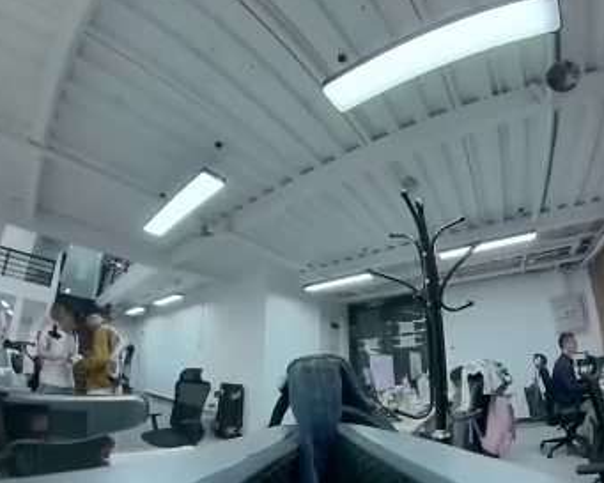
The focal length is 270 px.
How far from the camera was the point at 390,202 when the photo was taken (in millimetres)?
2979

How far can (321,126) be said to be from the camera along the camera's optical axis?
2106 millimetres

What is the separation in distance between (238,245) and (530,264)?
15.391ft

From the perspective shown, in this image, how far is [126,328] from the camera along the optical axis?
19.236ft

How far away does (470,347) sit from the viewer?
3.848 meters

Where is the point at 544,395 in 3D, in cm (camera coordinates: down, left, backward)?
(163.1, -277.2, -199.4)

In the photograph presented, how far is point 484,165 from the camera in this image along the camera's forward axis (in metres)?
2.271

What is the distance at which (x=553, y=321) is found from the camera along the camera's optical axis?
313.4 centimetres

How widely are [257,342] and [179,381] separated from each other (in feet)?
4.895

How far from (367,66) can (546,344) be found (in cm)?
471.7

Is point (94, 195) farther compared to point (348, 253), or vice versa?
point (348, 253)

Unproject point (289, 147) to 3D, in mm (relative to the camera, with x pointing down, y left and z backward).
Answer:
(-808, 111, -2314)

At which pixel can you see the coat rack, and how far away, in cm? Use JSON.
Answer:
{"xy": [429, 319], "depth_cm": 75.3}

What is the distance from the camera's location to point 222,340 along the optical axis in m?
4.612

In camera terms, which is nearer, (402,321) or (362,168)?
(362,168)

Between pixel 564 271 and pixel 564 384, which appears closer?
pixel 564 384

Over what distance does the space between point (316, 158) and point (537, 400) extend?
353.1 cm

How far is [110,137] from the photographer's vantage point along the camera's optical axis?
82.30 inches
